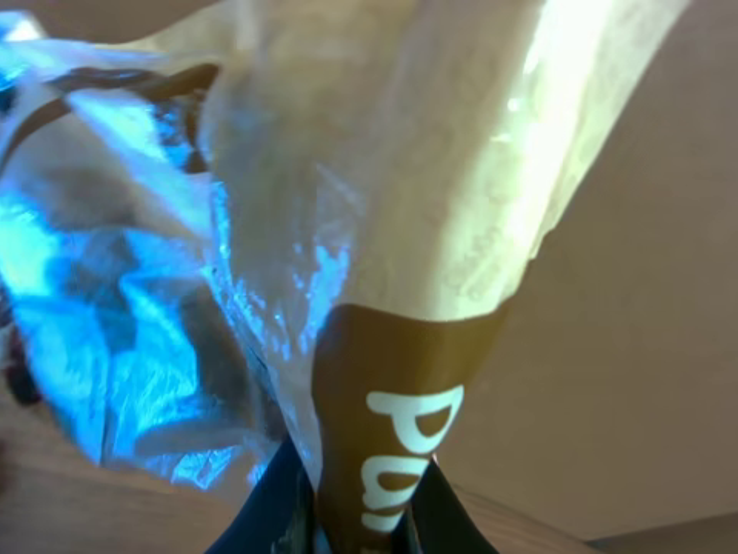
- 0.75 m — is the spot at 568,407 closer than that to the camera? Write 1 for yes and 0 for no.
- 1
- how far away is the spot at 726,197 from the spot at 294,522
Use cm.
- Around 27.0 cm.
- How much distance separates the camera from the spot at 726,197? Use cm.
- Roughly 24.6 cm from the viewpoint.
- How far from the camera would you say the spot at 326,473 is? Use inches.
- Roughly 2.7 in from the viewpoint.
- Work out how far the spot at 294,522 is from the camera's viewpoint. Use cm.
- The spot at 294,522 sits about 6.3 cm away.
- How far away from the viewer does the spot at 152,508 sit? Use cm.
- Estimated at 24.4 cm.
